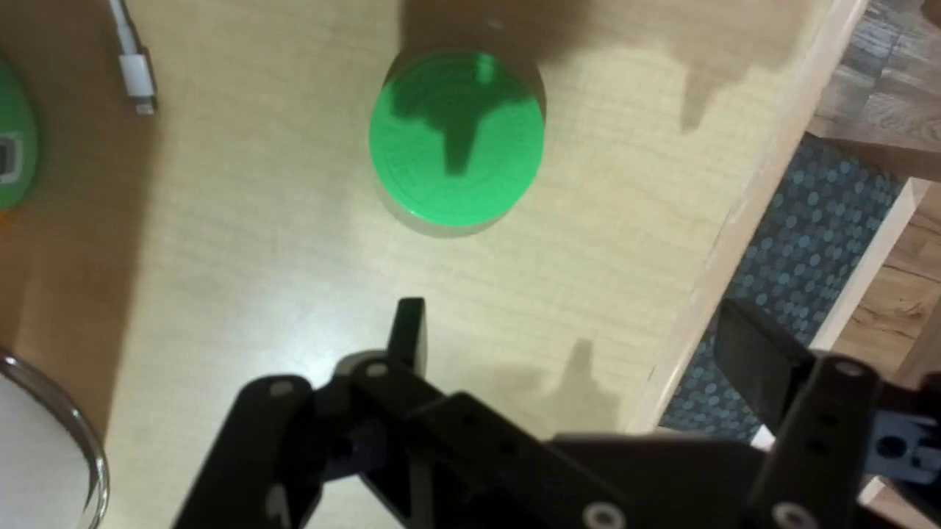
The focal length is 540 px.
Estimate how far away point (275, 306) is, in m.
0.246
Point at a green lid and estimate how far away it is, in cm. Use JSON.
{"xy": [456, 131], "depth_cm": 19.4}
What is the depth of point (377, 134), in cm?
19.4
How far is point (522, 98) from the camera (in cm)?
19.1
